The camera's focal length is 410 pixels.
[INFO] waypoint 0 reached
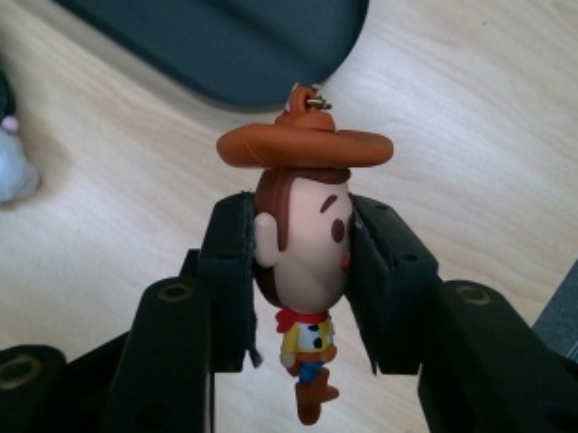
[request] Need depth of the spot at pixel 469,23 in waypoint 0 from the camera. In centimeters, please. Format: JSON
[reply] {"estimate_cm": 29.7}
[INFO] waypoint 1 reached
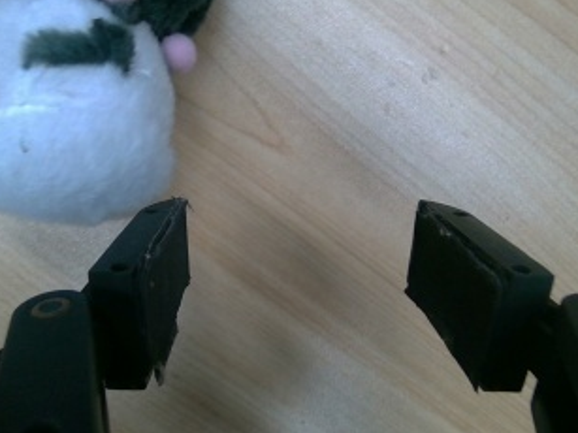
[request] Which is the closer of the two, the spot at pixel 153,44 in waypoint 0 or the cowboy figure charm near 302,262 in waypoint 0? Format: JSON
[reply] {"estimate": "cowboy figure charm near 302,262 in waypoint 0"}
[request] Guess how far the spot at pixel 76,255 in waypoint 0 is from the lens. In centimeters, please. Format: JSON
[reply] {"estimate_cm": 28.4}
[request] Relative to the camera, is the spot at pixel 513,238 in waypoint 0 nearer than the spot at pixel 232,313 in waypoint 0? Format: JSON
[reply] {"estimate": false}
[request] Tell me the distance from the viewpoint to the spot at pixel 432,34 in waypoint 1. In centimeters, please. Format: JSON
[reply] {"estimate_cm": 13.2}
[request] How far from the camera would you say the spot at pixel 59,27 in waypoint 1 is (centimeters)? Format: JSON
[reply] {"estimate_cm": 7.3}
